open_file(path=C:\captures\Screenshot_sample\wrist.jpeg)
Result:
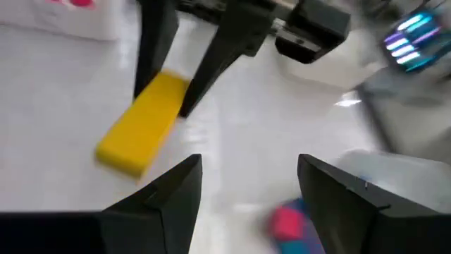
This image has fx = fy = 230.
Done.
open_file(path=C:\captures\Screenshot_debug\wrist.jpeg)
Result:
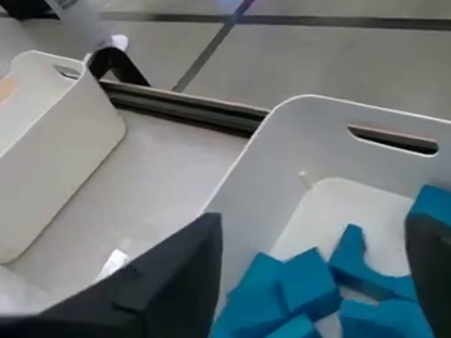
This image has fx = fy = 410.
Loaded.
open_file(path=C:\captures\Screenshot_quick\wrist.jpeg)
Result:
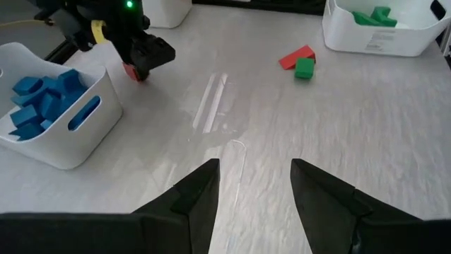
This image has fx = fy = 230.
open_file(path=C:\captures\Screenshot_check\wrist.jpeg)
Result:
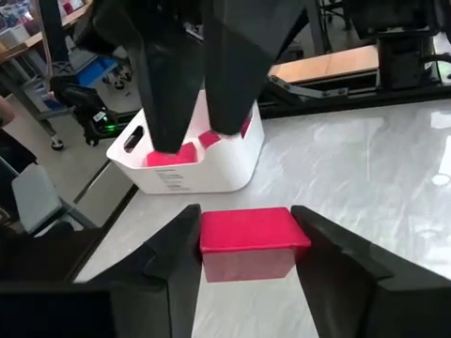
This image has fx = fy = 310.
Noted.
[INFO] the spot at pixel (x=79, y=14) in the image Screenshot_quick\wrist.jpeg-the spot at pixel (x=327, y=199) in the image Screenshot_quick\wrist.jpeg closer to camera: the spot at pixel (x=327, y=199) in the image Screenshot_quick\wrist.jpeg
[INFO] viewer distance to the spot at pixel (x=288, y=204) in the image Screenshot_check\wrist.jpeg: 34.2 cm
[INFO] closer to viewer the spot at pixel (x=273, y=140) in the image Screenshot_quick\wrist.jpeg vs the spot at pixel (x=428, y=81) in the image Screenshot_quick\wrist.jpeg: the spot at pixel (x=273, y=140) in the image Screenshot_quick\wrist.jpeg
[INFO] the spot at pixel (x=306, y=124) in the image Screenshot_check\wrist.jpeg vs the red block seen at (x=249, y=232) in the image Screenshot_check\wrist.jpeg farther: the spot at pixel (x=306, y=124) in the image Screenshot_check\wrist.jpeg
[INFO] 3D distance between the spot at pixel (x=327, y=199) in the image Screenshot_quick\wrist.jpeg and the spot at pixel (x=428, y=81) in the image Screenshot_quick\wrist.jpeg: 46.2 cm
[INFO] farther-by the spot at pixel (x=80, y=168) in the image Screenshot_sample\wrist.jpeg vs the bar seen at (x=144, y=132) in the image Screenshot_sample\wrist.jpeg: 15.3 cm
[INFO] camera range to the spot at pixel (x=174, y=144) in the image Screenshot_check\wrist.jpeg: 14.1 cm
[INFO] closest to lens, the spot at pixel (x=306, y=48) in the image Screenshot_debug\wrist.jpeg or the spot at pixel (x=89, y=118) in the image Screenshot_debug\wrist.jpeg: the spot at pixel (x=89, y=118) in the image Screenshot_debug\wrist.jpeg
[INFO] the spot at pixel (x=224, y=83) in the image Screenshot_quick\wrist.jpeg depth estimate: 40.5 cm
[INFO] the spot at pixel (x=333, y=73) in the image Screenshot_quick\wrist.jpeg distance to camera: 40.9 cm
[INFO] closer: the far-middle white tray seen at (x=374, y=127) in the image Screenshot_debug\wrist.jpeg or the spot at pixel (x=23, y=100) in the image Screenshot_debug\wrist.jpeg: the far-middle white tray seen at (x=374, y=127) in the image Screenshot_debug\wrist.jpeg
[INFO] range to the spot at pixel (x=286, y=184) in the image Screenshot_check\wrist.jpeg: 36.7 cm
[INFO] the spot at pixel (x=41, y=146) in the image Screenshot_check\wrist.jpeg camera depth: 282.5 cm
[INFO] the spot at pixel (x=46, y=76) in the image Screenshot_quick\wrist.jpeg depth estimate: 37.8 cm
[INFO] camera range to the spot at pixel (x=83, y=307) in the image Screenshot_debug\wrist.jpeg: 6.3 cm
